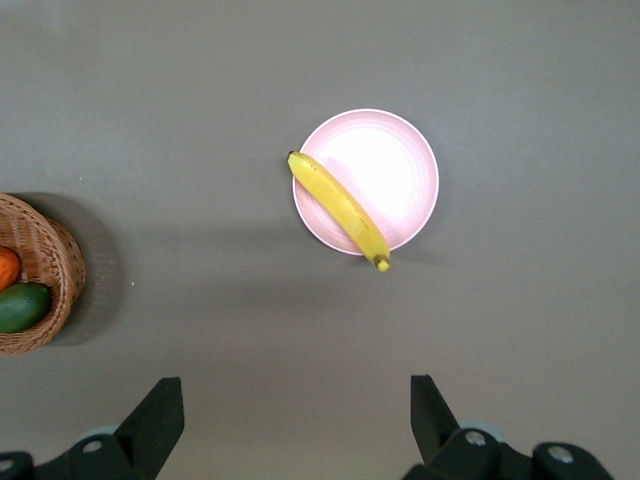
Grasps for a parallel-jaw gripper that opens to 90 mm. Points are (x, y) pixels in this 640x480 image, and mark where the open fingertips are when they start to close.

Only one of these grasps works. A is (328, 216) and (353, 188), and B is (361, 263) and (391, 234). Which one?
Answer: A

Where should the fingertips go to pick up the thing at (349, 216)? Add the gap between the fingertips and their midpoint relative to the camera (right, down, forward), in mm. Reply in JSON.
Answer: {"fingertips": [[325, 217], [356, 189]], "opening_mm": 58, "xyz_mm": [26, -53, 538]}

